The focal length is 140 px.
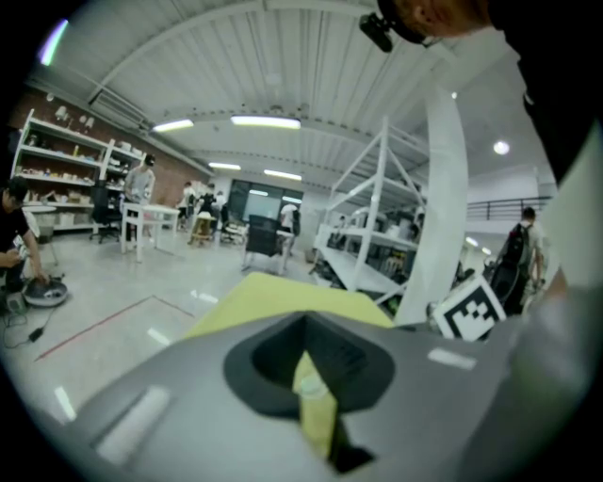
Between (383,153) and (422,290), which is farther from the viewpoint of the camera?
(383,153)

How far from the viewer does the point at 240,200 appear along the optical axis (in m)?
4.697

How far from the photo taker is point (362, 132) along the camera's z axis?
2.051 meters

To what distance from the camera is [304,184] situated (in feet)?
15.438

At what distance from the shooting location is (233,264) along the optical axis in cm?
246.9

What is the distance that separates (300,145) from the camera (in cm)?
300.1

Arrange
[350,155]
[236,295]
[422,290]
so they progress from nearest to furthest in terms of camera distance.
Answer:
[236,295] → [422,290] → [350,155]

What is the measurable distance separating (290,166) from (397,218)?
5.344 meters

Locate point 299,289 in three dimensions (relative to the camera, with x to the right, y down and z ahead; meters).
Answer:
(-0.014, 0.212, 0.617)

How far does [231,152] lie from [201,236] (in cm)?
294.2

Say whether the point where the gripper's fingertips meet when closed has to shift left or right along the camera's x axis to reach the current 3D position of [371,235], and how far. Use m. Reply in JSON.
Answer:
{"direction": "right", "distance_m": 0.478}

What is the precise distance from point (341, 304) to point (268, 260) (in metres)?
2.858

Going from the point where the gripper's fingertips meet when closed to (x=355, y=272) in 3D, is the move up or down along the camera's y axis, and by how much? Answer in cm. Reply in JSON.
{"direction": "down", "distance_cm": 15.9}

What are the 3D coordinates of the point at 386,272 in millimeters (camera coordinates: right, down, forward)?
(2686, 965, 4084)

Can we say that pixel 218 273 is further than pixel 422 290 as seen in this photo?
Yes

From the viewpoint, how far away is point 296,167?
4090 mm

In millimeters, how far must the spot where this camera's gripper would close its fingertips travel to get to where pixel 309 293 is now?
523

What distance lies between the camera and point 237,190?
15.098ft

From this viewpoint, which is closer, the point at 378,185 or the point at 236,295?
the point at 236,295

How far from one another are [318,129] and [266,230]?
1942mm

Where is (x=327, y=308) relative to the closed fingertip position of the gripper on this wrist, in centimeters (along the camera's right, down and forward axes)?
(8.8, 20.0, 40.1)

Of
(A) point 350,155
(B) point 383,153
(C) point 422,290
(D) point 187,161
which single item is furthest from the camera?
(D) point 187,161

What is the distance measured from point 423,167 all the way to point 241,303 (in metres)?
1.844

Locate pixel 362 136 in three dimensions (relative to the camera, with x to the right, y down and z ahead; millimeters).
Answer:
(1070, -1884, 2084)

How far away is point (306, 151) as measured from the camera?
3211 millimetres

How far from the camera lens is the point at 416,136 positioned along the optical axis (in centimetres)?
161.1

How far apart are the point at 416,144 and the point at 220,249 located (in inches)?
178.57
